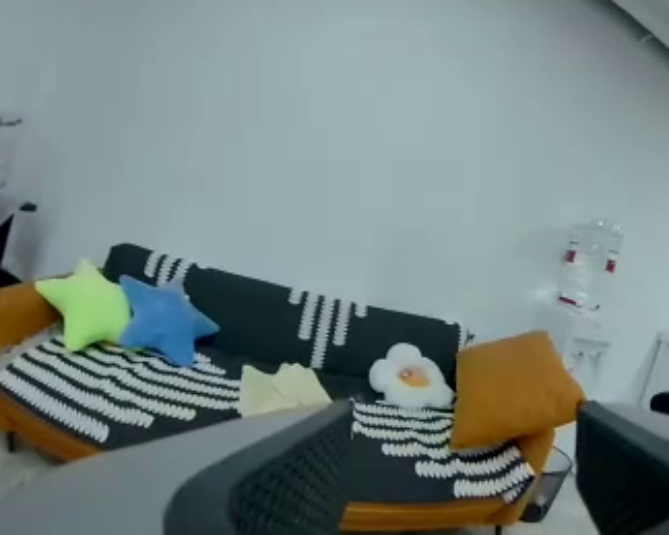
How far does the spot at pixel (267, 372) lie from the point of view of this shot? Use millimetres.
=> 1144 millimetres
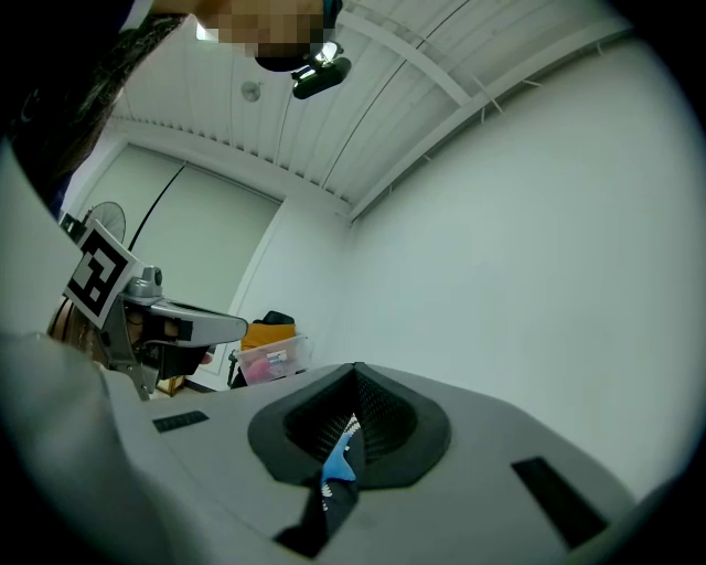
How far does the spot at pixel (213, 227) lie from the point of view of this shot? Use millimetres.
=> 1641 millimetres
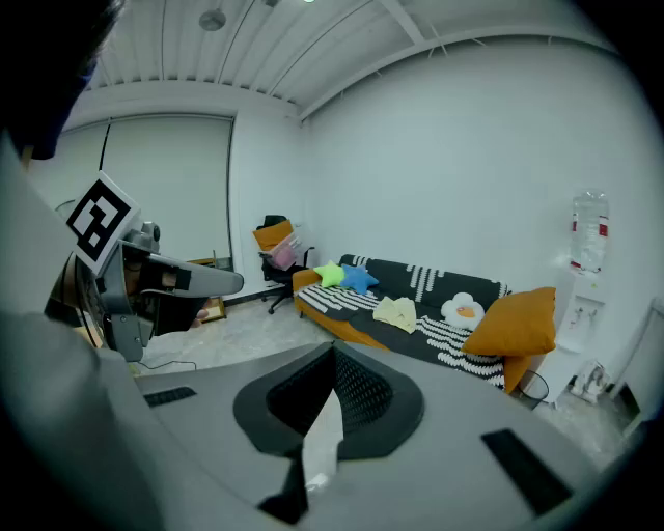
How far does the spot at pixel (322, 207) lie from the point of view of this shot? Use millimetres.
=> 2022 millimetres
